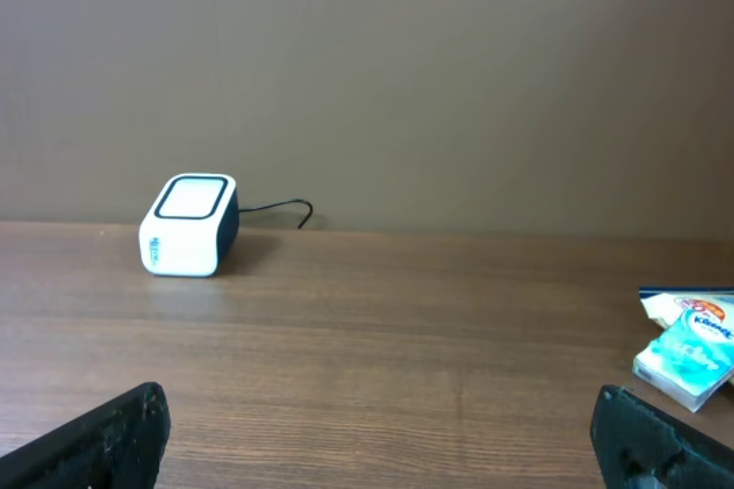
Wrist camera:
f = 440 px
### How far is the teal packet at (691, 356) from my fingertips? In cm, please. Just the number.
35.9

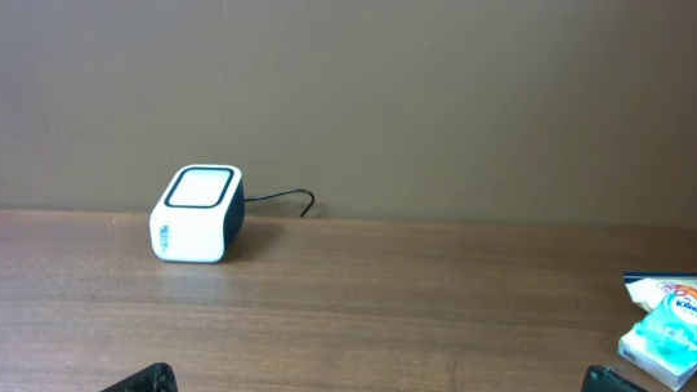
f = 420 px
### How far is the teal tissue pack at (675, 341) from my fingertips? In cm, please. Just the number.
35.8

